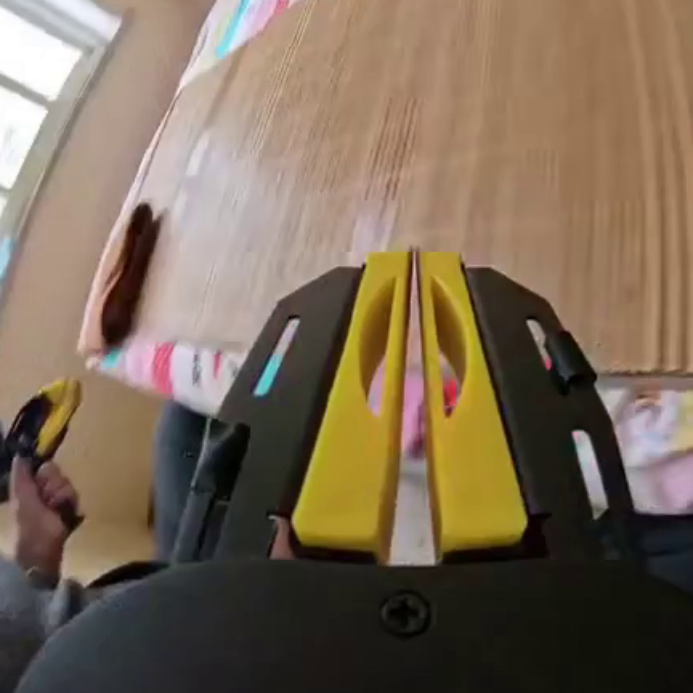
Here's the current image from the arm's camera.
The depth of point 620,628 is 4.4 centimetres.
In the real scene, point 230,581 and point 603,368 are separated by 30.9 centimetres, point to point.
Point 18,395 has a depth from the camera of 172.1 centimetres.
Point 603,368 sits 29.0 centimetres from the camera.
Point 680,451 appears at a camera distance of 23.8 centimetres.
